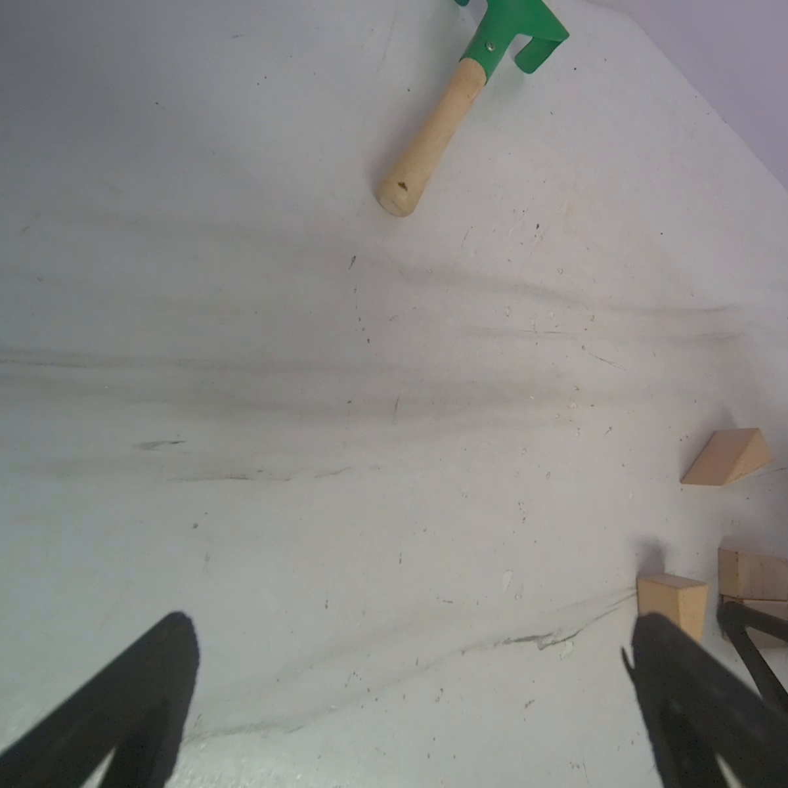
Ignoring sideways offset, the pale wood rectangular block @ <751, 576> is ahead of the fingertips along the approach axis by 15.6 cm.
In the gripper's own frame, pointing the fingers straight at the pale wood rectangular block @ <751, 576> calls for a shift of 23.0 cm to the right and 15.9 cm down.
